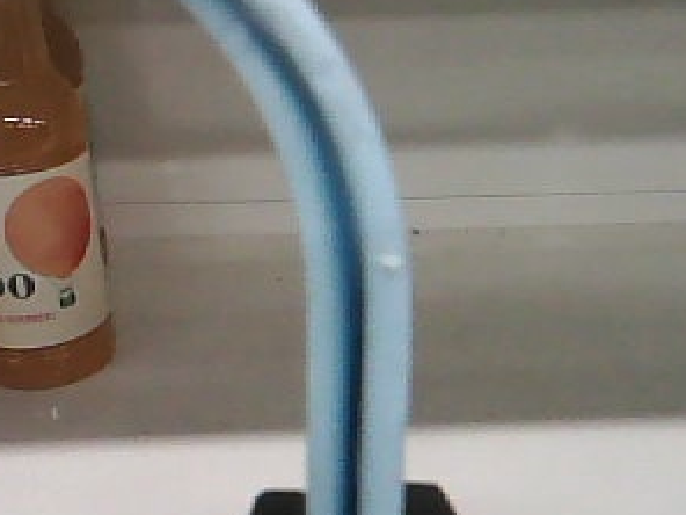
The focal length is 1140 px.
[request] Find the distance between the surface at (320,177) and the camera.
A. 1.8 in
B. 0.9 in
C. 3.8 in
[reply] C.
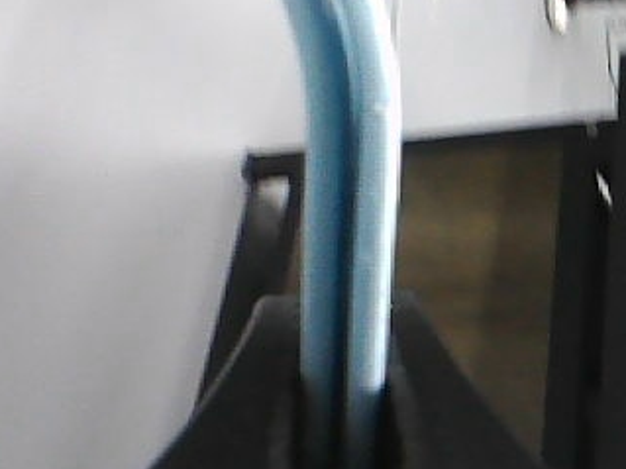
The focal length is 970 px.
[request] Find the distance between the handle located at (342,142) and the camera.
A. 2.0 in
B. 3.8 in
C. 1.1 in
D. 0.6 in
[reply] B.
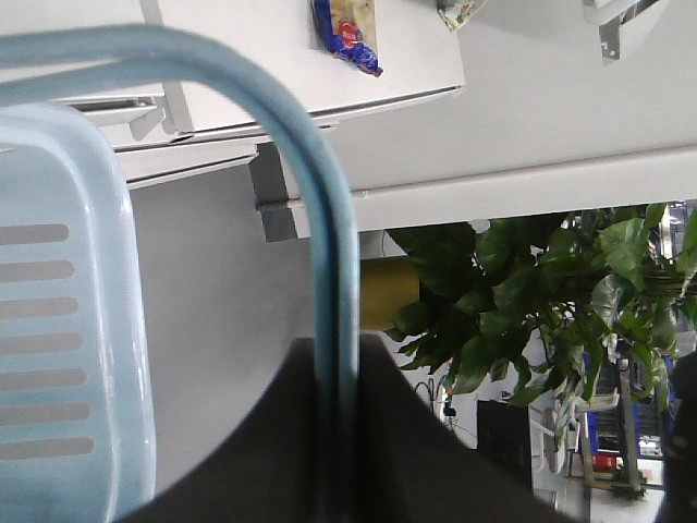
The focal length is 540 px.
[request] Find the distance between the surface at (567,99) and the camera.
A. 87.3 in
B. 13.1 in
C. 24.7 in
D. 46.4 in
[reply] D.
